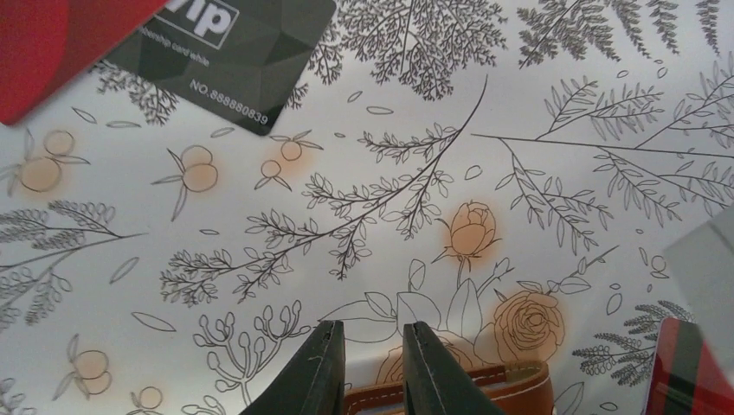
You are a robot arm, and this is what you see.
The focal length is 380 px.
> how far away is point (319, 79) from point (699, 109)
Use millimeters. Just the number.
146
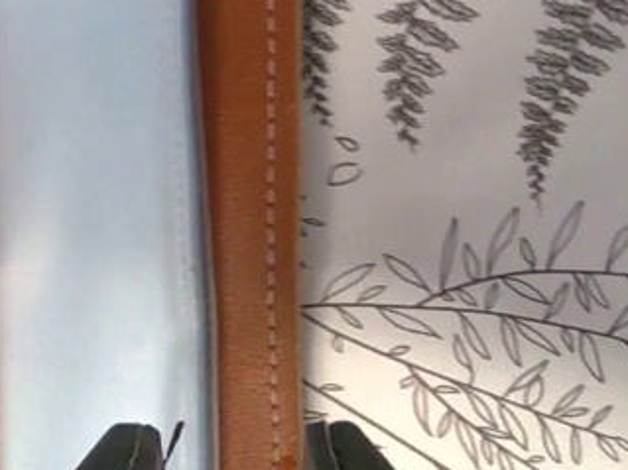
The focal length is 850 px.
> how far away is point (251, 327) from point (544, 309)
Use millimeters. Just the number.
40
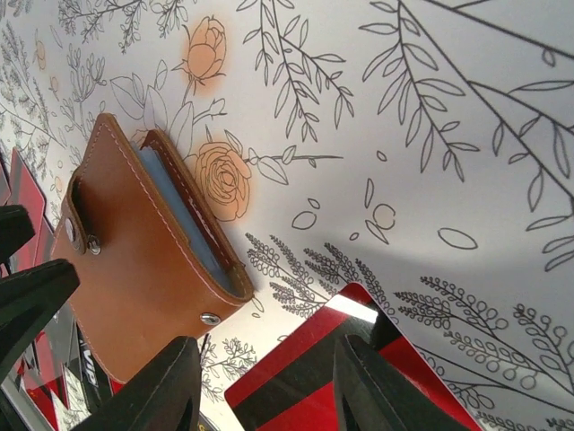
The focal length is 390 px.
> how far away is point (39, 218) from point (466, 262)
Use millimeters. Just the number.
249
